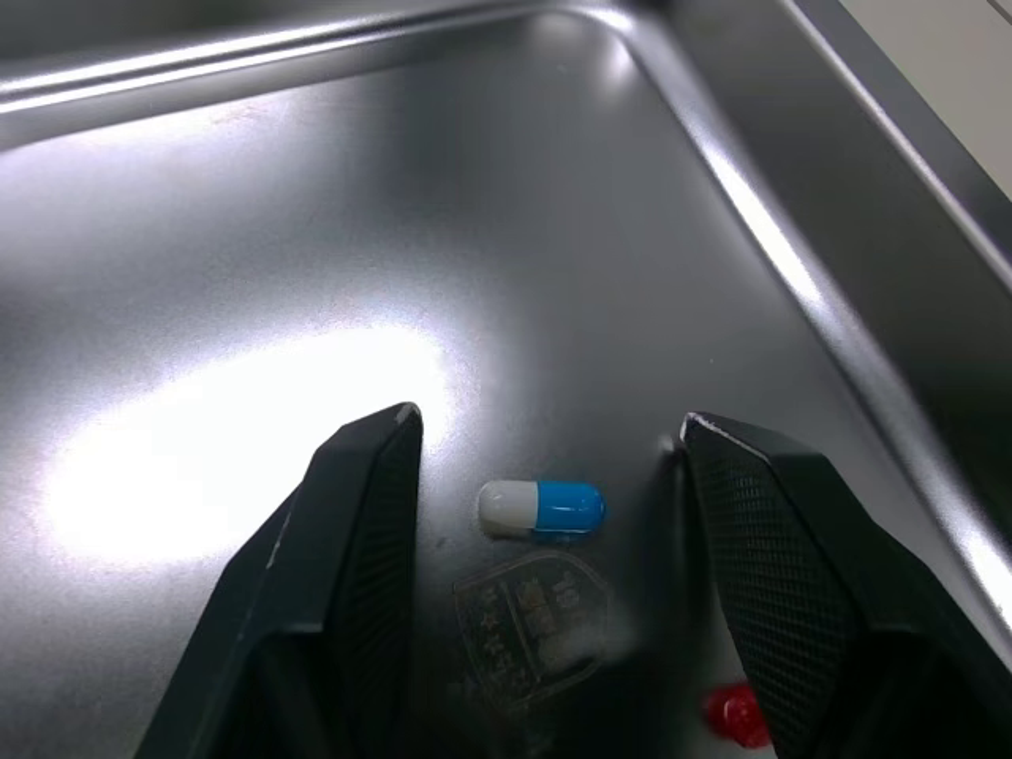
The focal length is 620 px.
From where this photo was taken, how far away is the blue-white capsule? In centimetres, please. Reply in plain English.
The depth is 9.8 centimetres.
The blue-white capsule — how long is it? In centimetres, please. Reply in plain English.
Probably 2.0 centimetres.
